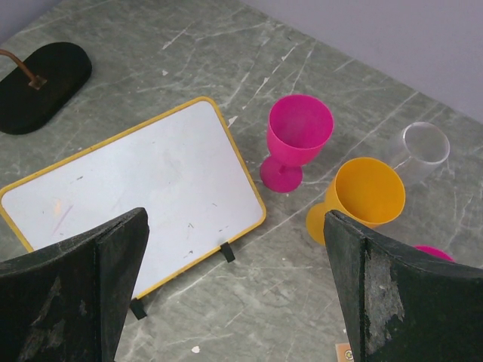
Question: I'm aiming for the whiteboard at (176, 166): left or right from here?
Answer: left

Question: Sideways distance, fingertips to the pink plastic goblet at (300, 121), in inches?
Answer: 3.1 in right

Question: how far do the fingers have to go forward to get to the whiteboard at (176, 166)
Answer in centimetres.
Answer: roughly 19.3 cm

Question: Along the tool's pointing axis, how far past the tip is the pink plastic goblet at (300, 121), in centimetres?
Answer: roughly 25.0 cm

